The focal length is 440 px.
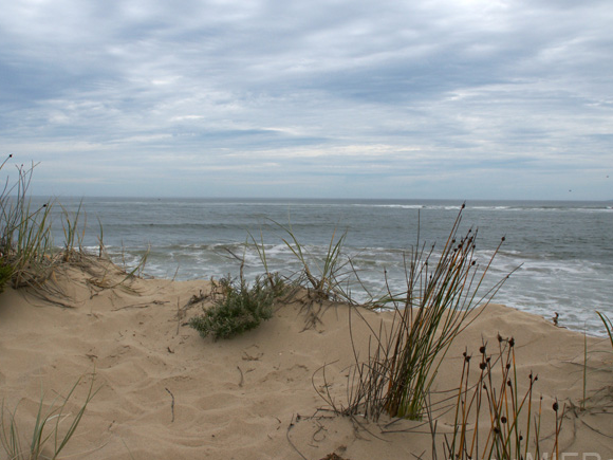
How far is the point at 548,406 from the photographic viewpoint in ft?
8.58

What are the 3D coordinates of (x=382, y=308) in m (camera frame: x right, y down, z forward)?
(0.74, 0.78, 4.46)

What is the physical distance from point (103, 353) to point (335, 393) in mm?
1957

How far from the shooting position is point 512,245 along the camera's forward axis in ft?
49.6

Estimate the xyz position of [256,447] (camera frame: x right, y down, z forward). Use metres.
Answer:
(-0.27, 1.17, 2.40)

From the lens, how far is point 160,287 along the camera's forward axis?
537 cm

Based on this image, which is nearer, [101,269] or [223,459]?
[223,459]

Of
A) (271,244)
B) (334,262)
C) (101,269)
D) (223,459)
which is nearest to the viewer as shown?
(223,459)

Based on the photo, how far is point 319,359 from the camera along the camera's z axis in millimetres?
3626

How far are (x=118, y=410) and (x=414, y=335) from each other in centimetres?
189

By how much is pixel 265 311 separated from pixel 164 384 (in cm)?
112

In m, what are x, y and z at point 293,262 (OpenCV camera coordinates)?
(-0.30, 0.71, 9.66)

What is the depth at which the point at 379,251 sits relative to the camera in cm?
1285

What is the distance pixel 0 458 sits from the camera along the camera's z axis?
217 cm

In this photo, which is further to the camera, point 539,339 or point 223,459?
point 539,339

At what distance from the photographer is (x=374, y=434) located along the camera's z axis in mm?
2379

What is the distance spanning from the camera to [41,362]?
10.6ft

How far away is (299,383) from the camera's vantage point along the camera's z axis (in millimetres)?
3237

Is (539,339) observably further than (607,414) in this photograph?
Yes

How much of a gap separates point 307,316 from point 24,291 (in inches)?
110

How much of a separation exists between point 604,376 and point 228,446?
2.34 metres

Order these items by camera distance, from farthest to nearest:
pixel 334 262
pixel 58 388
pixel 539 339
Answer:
pixel 334 262
pixel 539 339
pixel 58 388

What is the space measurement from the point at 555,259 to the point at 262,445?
11697mm
